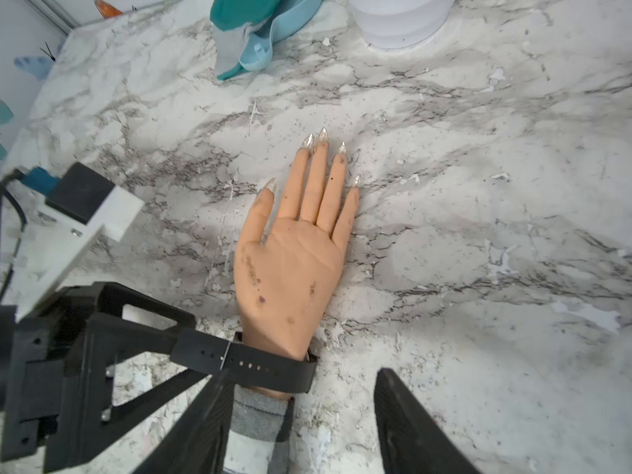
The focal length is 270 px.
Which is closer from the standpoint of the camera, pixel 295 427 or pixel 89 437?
pixel 89 437

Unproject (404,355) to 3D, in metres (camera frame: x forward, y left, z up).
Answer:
(0.202, -0.065, -0.081)

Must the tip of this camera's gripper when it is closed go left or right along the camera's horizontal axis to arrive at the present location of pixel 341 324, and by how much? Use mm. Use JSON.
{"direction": "right", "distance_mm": 27}

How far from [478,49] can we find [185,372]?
354 millimetres

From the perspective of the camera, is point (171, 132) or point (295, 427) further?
point (171, 132)

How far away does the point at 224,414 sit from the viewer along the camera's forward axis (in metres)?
0.090

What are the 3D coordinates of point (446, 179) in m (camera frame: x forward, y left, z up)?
(0.232, -0.108, 0.045)

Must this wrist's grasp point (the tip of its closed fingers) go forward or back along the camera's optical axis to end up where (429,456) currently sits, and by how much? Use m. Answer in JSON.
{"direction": "back", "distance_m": 0.032}

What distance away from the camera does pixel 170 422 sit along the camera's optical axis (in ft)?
0.766

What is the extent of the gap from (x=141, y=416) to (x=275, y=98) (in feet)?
0.989

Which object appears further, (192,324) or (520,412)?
(192,324)

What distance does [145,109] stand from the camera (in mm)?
374

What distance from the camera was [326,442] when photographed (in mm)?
199

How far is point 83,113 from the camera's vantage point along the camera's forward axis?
41.9 centimetres

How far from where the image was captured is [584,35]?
0.237 meters

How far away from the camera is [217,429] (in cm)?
8.2

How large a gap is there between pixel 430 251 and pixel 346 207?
7.4 cm

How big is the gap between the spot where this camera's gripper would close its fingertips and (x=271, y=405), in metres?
0.096

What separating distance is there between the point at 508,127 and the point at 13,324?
358 mm

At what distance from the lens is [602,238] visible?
0.635 feet

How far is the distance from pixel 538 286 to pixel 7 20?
0.909 metres

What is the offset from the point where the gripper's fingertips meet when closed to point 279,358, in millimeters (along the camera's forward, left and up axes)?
(82, 18, -26)

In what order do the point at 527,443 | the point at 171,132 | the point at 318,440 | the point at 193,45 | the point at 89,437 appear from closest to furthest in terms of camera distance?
the point at 89,437
the point at 527,443
the point at 318,440
the point at 171,132
the point at 193,45

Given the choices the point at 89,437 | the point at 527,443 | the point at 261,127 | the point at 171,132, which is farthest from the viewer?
the point at 171,132

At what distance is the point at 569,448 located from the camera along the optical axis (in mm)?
168

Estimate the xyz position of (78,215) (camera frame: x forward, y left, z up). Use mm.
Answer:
(155, 149, 12)
